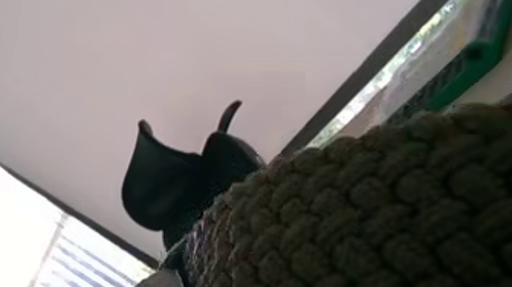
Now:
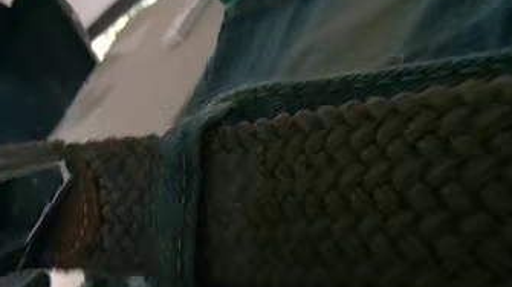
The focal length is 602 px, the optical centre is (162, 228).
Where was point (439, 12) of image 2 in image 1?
out of view
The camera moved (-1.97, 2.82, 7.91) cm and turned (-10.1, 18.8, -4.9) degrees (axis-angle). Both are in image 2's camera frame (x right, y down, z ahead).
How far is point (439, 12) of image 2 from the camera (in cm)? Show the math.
Same point in image 1: out of view, so can't triangulate
Depth by eye: about 26.4 cm
